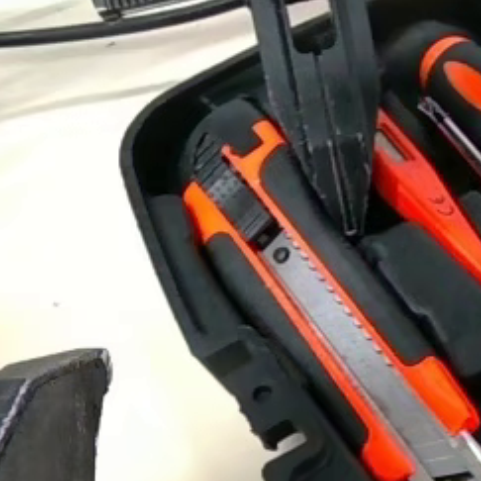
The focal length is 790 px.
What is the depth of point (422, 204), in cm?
22.8
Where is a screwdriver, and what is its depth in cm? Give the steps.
Location: (293, 276)
Edge pixels: (293, 360), (385, 294)
Size in the image = √((385 - 293)² + (360 - 294)²) = 113 px
Actual size ≈ 3.0 cm
Distance from the camera = focal length · actual size / size in the image = 790 · 3.0 / 113 = 21.0 cm
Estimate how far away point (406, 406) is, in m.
0.195
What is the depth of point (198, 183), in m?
0.246
